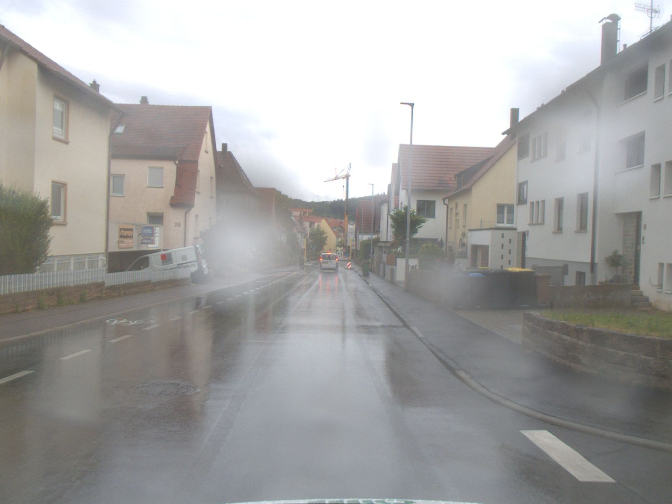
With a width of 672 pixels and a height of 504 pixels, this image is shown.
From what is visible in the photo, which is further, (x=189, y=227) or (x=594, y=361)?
(x=189, y=227)

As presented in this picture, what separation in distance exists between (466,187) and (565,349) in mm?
32220

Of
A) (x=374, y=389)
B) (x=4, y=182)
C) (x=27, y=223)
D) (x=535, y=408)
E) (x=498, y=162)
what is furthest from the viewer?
(x=498, y=162)

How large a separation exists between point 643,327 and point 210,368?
5.31 metres

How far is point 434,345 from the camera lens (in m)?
12.0

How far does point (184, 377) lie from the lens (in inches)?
321

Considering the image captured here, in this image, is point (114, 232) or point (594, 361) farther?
point (114, 232)

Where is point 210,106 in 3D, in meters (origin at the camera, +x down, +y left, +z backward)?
(-9.48, 8.60, -46.23)

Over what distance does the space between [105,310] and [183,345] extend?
2625 centimetres

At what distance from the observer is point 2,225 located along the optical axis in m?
20.5

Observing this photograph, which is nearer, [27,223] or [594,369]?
[594,369]

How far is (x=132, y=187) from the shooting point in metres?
42.1

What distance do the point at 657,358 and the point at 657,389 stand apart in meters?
0.32

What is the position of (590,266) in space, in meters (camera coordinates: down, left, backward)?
(0.46, -8.60, -23.01)

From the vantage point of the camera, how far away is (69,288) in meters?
17.7

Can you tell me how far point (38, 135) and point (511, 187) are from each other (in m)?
27.7

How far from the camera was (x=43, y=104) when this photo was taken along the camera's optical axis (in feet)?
72.7

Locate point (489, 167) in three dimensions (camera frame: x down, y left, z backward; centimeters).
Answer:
(-484, -915, -4067)

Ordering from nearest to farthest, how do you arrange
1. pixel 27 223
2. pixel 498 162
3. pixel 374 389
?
pixel 374 389 → pixel 27 223 → pixel 498 162

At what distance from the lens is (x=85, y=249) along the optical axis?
26.1 metres

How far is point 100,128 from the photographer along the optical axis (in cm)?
2727

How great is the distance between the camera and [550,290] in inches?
743

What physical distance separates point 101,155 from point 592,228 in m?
19.0
